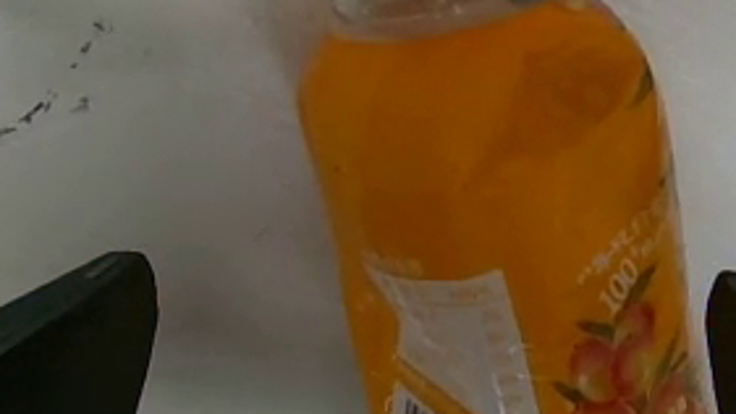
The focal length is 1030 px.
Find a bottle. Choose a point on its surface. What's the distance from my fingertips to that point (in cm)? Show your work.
Where the fingertips would meet: at (424, 285), depth ≈ 14.9 cm
Bottle: at (480, 108), depth ≈ 14.6 cm
Ahead = object depth - fingertip depth = 14.6 - 14.9 = -0.3 cm
Right of the fingertips ≈ 0.8 cm
Down from the fingertips ≈ -2.5 cm
Distance = √(ahead² + right² + down²) = √((-0.3)² + 0.8² + (-2.5)²) = 2.6 cm
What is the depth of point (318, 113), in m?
0.161
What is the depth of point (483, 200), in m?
0.147
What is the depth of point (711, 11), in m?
0.205
